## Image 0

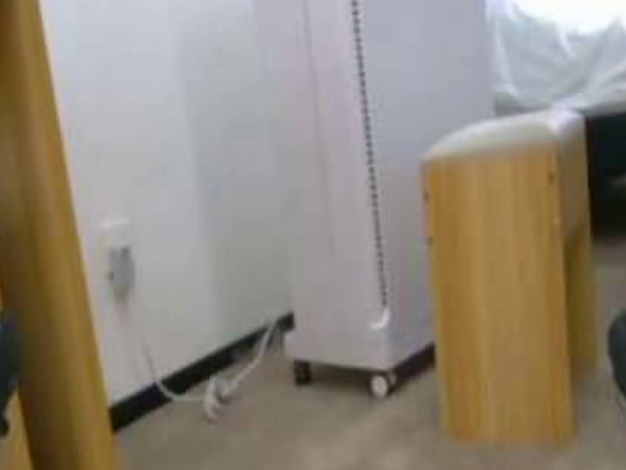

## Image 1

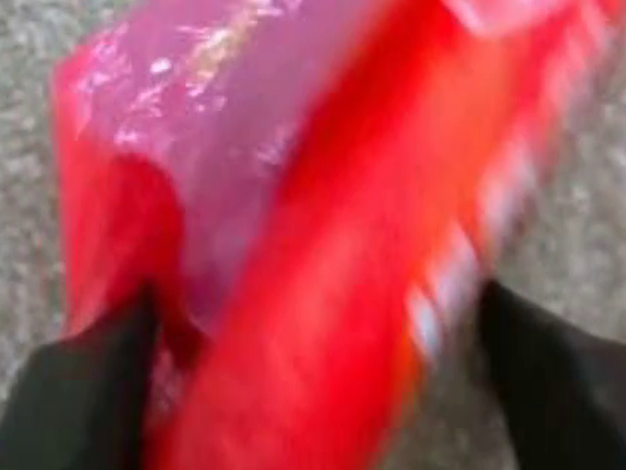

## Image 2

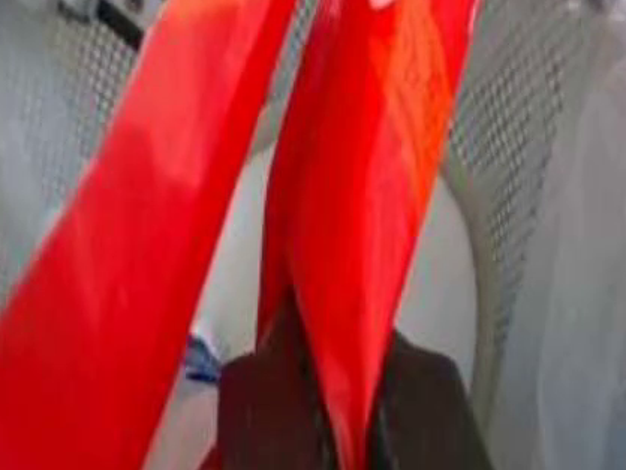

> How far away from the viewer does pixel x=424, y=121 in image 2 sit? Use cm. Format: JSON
{"estimate_cm": 12}
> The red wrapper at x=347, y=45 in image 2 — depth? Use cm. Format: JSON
{"estimate_cm": 12}
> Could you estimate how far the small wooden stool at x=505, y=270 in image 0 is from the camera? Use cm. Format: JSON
{"estimate_cm": 121}
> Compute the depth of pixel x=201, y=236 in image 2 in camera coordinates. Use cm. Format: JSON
{"estimate_cm": 12}
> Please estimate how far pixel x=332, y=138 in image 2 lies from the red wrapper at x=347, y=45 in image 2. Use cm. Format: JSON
{"estimate_cm": 1}
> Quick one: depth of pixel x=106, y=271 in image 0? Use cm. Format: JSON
{"estimate_cm": 172}
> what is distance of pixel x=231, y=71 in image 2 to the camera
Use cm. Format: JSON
{"estimate_cm": 12}
